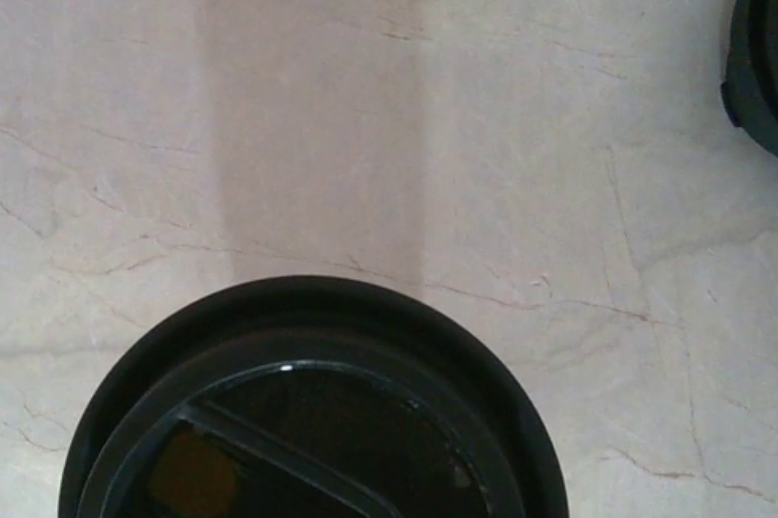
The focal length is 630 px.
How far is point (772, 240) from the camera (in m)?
0.20
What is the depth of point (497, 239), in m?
0.21
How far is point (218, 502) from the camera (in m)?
0.10
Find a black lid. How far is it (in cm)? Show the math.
Pixel: (314, 509)
Endpoints: (61, 494), (564, 494)
Span in pixels = 564 - 61 = 503 px
Real span ≈ 8.6 cm
Distance = focal length · real span / span in pixels = 630 · 8.6 / 503 = 10.8 cm
